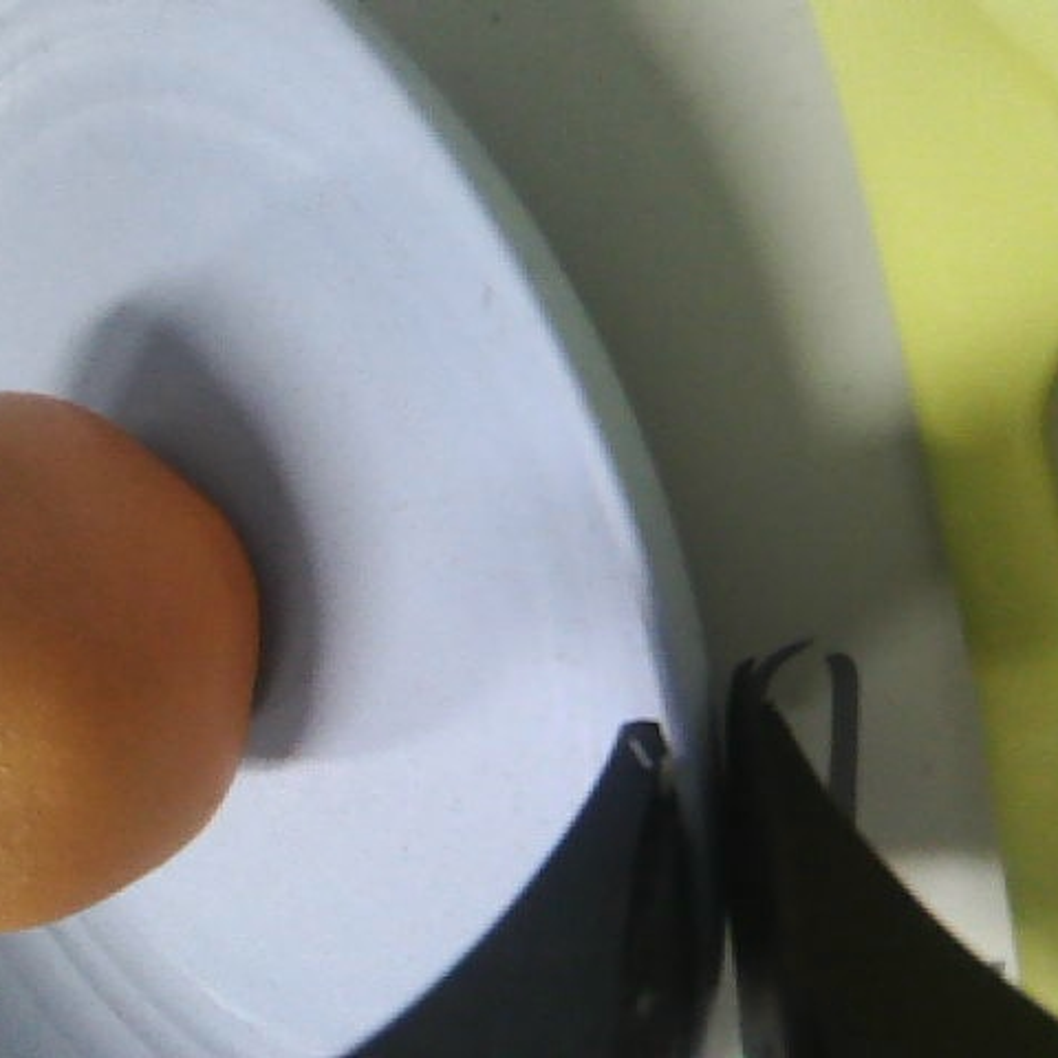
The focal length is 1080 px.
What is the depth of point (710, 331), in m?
0.129
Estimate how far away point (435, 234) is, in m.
0.136
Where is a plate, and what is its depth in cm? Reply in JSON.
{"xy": [256, 252], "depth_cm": 15.2}
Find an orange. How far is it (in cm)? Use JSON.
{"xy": [120, 578], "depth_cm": 14.2}
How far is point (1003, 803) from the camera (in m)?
0.115
